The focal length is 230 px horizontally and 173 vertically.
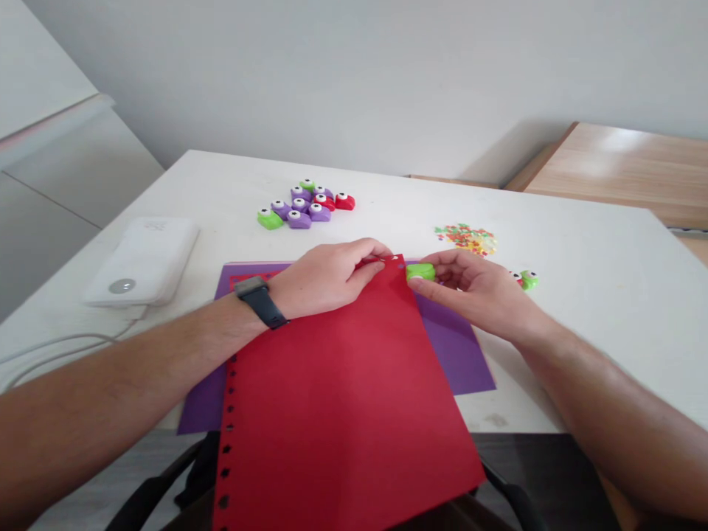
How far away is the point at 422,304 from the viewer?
0.981 ft

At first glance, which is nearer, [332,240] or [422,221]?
[332,240]

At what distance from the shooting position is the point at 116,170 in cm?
57.5

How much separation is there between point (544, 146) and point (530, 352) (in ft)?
3.15

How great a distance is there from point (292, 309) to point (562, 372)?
24.5 centimetres

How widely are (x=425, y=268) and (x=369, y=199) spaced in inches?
8.97

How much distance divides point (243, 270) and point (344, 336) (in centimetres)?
16.9

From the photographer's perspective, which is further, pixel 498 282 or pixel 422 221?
pixel 422 221

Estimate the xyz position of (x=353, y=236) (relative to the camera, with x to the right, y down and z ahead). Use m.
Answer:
(0.000, -0.060, 0.351)

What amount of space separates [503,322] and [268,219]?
0.32m

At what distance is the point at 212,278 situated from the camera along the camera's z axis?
0.29 metres

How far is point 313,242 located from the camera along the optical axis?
33.9 centimetres

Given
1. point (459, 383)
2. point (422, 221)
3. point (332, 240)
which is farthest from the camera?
point (422, 221)

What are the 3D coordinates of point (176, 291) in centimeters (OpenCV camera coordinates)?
(-20.2, 4.0, 28.1)

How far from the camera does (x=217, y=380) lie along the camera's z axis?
230 millimetres

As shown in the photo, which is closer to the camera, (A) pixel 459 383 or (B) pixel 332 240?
(A) pixel 459 383

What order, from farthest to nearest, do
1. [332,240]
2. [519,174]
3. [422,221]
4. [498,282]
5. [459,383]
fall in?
[519,174] → [422,221] → [332,240] → [459,383] → [498,282]

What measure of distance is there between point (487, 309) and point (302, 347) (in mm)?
190

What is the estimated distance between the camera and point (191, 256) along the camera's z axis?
12.18 inches

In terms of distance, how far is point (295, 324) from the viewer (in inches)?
10.23

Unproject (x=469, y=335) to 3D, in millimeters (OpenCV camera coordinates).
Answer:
(141, 112, 271)

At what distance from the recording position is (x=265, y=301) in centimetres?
19.6

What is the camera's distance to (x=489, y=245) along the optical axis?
0.36 meters
